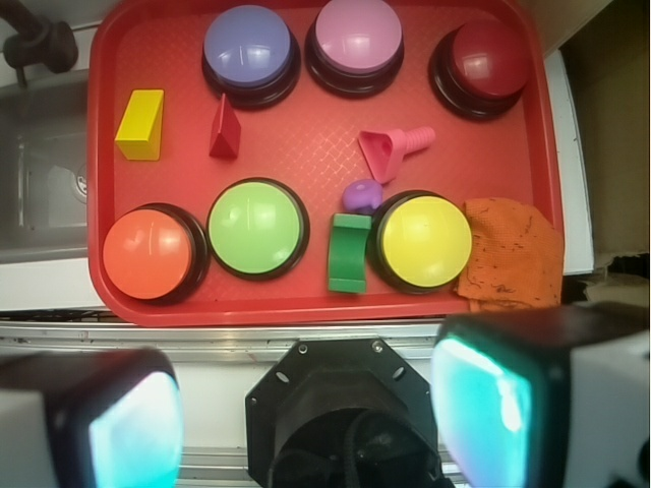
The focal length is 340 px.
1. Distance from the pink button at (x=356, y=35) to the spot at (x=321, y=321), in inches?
9.4 in.
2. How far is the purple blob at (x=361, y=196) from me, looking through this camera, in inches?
10.6 in.
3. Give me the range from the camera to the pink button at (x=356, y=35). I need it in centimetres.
26.4 cm.
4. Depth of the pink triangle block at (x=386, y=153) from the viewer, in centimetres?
27.2 cm.
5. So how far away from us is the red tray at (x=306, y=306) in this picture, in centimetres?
28.5 cm.
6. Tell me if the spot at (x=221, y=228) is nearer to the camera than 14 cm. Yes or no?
No.
